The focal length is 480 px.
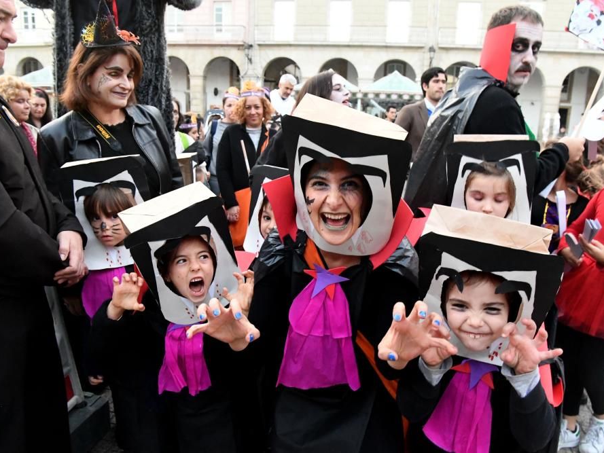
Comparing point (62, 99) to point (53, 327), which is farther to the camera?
point (62, 99)

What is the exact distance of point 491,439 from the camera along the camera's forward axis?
1713mm

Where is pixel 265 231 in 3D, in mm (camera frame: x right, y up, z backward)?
(-206, -31, -2753)

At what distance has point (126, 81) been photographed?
8.71ft

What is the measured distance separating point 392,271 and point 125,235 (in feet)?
4.41

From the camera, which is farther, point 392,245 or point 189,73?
point 189,73

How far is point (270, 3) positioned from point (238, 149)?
25.8 m

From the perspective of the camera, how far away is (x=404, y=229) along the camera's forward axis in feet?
5.68

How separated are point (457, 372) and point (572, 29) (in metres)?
2.48

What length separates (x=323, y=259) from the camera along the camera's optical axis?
73.2 inches

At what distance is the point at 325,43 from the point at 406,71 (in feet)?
18.1

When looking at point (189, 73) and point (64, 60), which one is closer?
point (64, 60)

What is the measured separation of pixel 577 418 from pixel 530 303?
236 cm

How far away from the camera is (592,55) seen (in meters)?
25.0

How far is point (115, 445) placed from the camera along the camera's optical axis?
2.88m

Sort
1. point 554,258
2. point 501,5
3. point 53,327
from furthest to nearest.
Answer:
point 501,5 → point 53,327 → point 554,258

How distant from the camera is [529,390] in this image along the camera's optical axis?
1.49 meters

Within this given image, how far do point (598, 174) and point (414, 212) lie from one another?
4.89 feet

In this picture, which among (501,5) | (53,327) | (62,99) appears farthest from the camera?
(501,5)

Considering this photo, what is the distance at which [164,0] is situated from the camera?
10.6 ft

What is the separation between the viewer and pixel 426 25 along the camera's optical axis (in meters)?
25.9

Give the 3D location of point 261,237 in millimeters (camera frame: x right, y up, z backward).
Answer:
(-235, -63, -2771)

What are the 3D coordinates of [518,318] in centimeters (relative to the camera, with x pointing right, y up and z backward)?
(71, -30, -154)
